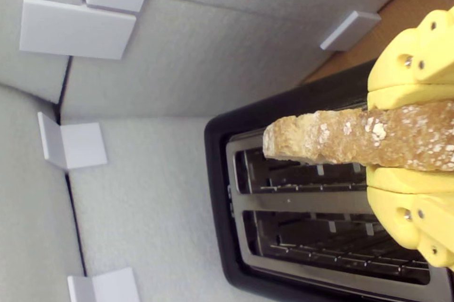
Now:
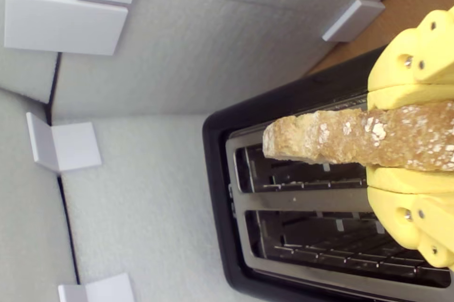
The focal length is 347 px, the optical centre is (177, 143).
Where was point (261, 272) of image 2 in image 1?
[257, 269]
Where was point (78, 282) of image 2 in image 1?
[85, 275]
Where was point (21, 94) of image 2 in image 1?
[32, 95]
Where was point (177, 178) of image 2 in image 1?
[178, 178]
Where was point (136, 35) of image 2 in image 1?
[144, 41]
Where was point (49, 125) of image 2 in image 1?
[59, 124]
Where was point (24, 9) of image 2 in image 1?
[41, 16]
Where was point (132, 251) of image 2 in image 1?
[135, 246]
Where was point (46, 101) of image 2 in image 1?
[56, 101]
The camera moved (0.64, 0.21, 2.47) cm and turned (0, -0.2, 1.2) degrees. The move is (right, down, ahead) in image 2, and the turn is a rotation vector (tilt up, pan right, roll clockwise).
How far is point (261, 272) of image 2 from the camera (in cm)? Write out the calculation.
In image 1: (257, 269)
Lens distortion: small
With the camera's turn undone = (257, 269) rotated by (0, 0.2, -1.2) degrees = (261, 267)
Parallax in y = 267 - 272 = -5 px, too small to triangulate
Estimated depth ≈ 41.8 cm
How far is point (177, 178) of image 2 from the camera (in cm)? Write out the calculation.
In image 1: (178, 178)
Lens distortion: small
With the camera's turn undone = (178, 178) rotated by (0, 0.2, -1.2) degrees = (180, 178)
Parallax in x = 180 - 177 = 3 px, too small to triangulate
Estimated depth ≈ 57.5 cm
